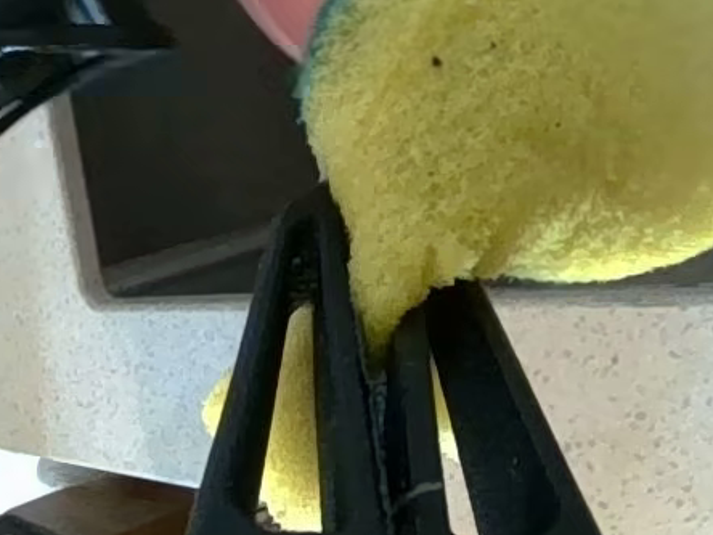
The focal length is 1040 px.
Question: The spot at (615, 349) — depth?
Answer: ~37.6 cm.

Question: Compute the depth of the spot at (236, 195) in camera coordinates.
Answer: ~69.3 cm.

Question: How far is the spot at (127, 26) from me, looking through this camera?
Answer: ~38.4 cm.

Question: From the camera, how far is the spot at (103, 283)?
Answer: ~60.9 cm.

Question: does the spot at (196, 371) exceed 80 cm in distance from the camera
Answer yes or no.
Answer: No.

Question: Looking at this photo, what's the depth of the spot at (281, 171)?
Answer: ~72.2 cm.

